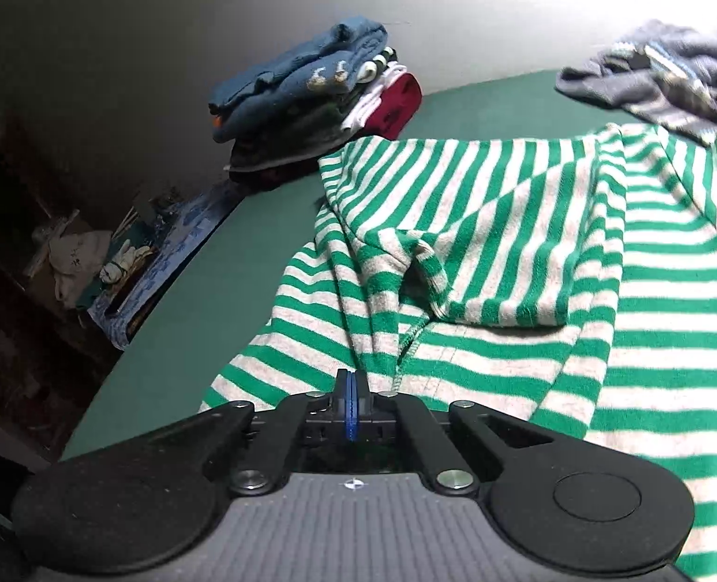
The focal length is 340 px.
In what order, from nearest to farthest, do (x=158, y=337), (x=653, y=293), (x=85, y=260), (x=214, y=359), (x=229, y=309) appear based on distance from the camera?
(x=653, y=293) → (x=214, y=359) → (x=229, y=309) → (x=158, y=337) → (x=85, y=260)

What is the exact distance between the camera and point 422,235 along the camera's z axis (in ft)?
0.632

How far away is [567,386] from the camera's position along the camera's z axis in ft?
0.381

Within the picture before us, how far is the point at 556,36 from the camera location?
32.9 cm

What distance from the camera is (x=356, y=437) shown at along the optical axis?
9.0cm

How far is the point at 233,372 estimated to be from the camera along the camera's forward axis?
201 mm

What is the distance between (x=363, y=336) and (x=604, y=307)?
4.62 inches

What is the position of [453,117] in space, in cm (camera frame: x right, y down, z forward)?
(11.6, -21.3, 37.8)

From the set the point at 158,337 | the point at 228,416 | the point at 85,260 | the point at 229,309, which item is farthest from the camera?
the point at 85,260

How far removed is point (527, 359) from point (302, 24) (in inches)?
24.01

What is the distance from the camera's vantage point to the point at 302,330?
198 millimetres

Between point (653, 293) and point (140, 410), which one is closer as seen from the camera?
point (653, 293)

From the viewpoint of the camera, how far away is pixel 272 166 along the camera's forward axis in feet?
1.501

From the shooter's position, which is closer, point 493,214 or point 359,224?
point 493,214

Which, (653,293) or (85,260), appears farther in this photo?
(85,260)

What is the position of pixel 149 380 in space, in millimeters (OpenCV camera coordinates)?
(-210, 90, 297)

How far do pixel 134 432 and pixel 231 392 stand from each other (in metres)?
0.155

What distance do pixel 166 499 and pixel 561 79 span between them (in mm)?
480

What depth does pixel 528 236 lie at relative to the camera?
0.537 feet

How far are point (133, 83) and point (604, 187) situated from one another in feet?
3.428

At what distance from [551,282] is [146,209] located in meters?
0.883

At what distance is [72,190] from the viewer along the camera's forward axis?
1.350 meters

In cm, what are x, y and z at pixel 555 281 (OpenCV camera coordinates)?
(8.9, -0.4, 14.0)
